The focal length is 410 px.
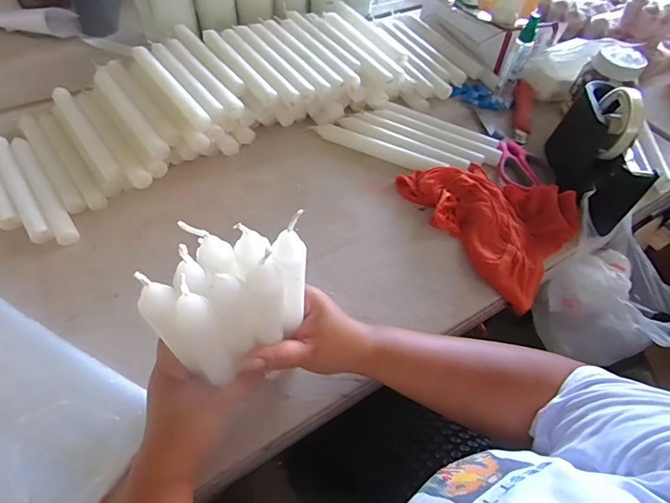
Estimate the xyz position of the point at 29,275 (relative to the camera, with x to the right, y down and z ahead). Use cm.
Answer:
(-33.1, 2.6, 44.5)

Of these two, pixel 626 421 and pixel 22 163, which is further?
pixel 22 163

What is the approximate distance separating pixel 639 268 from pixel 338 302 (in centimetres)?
43.6

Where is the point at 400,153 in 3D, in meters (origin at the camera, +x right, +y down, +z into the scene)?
(0.093, -0.138, 0.578)

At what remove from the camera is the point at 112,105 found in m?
0.542

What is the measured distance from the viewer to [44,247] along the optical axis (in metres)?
0.466

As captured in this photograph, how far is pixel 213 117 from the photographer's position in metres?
0.510

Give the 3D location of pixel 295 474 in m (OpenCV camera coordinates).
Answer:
(-0.079, 0.452, 0.834)

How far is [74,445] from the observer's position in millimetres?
346

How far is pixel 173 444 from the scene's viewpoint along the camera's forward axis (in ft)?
0.990

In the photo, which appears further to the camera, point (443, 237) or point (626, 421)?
point (443, 237)

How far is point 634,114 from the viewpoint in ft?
1.591

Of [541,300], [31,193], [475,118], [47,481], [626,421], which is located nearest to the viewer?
[626,421]

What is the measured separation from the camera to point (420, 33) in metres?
0.740

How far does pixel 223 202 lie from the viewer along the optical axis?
1.701ft

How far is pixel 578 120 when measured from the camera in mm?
568

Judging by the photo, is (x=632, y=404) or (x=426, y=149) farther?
(x=426, y=149)

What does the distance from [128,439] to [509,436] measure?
0.333m

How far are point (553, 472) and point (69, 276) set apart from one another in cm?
48.0

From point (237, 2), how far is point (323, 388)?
0.660 m

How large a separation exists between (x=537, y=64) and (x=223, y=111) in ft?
1.699

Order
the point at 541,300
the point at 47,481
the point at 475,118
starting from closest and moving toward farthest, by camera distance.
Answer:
the point at 47,481 → the point at 541,300 → the point at 475,118

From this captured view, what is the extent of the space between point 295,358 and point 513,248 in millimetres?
308
